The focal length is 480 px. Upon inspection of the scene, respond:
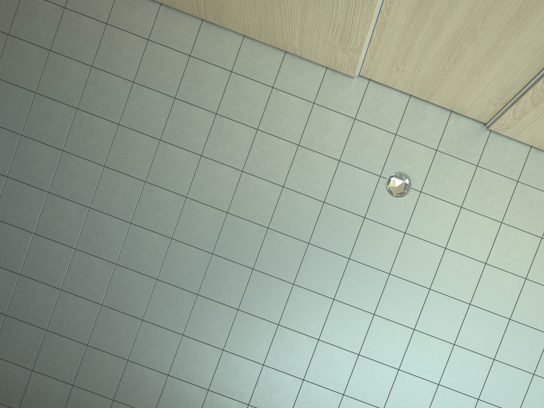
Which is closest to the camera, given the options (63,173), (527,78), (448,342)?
(527,78)

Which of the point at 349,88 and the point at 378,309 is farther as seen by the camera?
the point at 349,88

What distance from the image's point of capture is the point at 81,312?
11.7 feet

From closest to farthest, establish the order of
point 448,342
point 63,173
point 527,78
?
point 527,78, point 448,342, point 63,173

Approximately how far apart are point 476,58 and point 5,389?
12.8 ft

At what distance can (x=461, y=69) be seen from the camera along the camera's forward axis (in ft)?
11.2

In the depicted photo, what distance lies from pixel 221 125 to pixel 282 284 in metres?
1.25

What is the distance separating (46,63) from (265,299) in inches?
92.2

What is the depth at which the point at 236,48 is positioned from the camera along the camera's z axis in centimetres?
402

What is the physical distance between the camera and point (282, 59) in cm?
400

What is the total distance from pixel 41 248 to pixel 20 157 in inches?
26.7

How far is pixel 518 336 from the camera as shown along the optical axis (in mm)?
3481

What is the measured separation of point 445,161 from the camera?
381 centimetres

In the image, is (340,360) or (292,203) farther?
(292,203)

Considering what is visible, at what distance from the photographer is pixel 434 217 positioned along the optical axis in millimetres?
3704

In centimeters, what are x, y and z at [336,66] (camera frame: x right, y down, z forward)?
(46, -94, 391)

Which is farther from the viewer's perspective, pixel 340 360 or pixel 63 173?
pixel 63 173

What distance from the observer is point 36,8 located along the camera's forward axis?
13.5ft

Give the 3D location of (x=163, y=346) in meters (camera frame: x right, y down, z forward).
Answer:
(-0.81, 1.03, 3.49)

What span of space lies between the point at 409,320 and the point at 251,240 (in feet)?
4.35

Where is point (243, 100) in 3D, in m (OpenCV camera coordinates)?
(-0.21, -0.72, 3.93)

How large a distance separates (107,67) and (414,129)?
7.53ft

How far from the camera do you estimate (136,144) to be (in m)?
3.86
